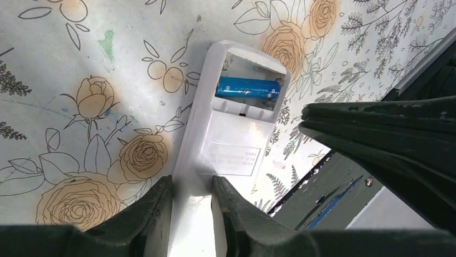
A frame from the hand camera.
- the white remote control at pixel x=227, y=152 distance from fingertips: 24 millimetres
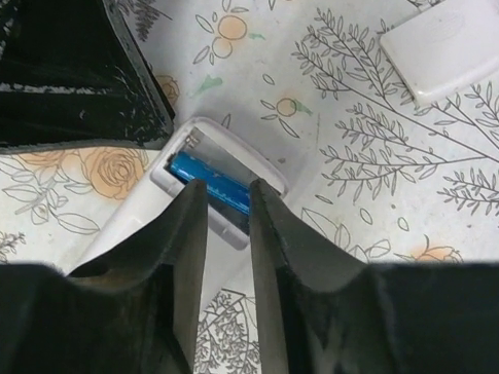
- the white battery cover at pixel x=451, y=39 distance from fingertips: 114 millimetres
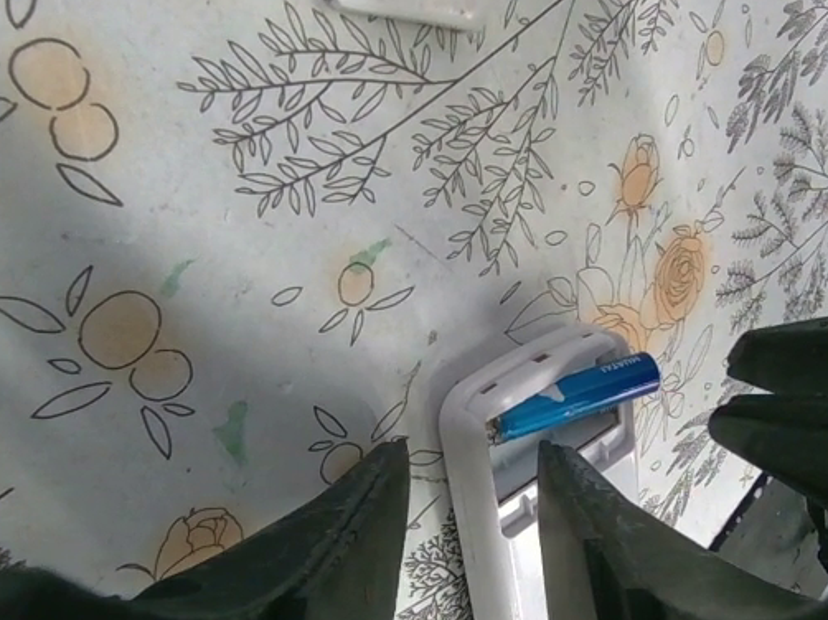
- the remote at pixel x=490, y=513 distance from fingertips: 13 millimetres
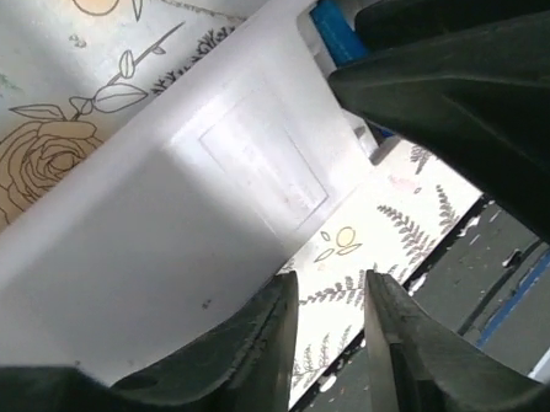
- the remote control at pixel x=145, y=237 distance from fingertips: 53 millimetres
